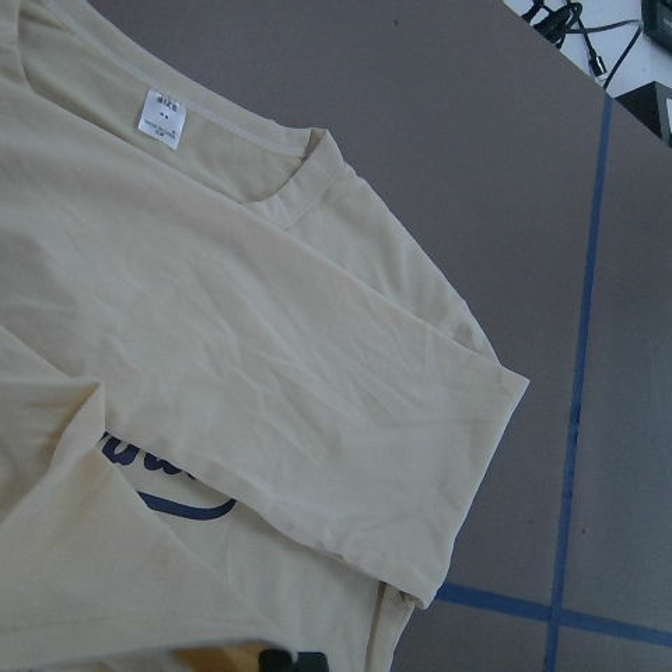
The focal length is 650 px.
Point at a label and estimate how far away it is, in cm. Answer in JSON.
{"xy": [164, 115], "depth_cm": 30.4}
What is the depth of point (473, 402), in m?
0.380
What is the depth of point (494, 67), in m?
0.445
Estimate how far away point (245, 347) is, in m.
0.309
